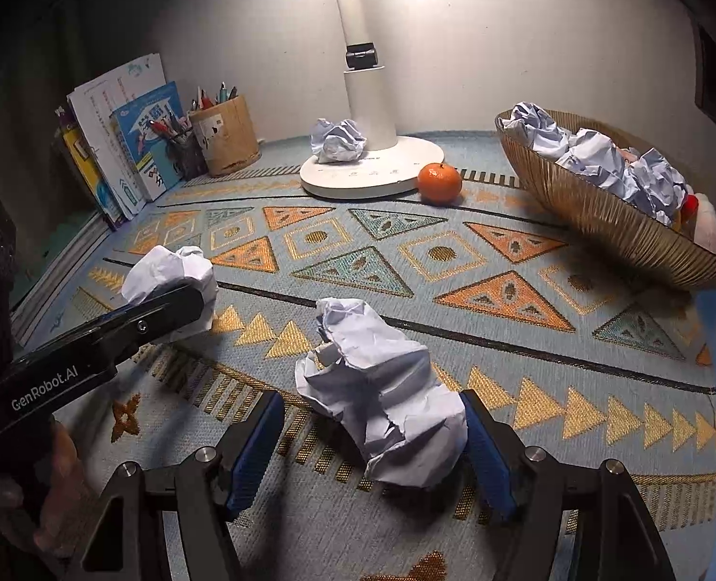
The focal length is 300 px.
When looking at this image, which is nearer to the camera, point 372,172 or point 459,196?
point 459,196

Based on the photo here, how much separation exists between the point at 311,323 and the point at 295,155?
32.4cm

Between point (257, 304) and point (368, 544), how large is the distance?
15.6 cm

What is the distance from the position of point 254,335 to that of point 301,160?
294 mm

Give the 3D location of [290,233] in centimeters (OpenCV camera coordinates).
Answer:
(-5.7, -4.9, 24.5)

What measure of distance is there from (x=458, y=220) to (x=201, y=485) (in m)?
0.230

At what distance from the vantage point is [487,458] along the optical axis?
73mm

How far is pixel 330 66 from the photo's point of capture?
1.050 ft

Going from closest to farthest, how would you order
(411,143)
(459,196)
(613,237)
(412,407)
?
(412,407) → (613,237) → (459,196) → (411,143)

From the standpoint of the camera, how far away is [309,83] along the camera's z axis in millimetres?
351

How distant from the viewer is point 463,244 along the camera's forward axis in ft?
0.651

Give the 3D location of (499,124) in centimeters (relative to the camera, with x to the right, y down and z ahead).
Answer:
(10.8, -13.3, 18.4)

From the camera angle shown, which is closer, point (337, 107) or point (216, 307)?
point (216, 307)

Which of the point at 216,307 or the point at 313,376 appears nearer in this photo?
the point at 313,376

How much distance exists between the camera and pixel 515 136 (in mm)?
161

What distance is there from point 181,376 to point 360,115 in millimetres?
300

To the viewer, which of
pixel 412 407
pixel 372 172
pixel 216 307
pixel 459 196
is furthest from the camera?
pixel 372 172

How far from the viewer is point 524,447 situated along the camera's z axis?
0.069 metres

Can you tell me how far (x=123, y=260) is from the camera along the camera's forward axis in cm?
30.6

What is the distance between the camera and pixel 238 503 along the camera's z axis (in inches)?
2.34

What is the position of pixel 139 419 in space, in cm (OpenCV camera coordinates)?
(-14.3, 7.9, 13.8)

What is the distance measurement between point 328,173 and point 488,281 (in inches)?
7.64

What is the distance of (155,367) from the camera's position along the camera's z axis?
0.167 meters
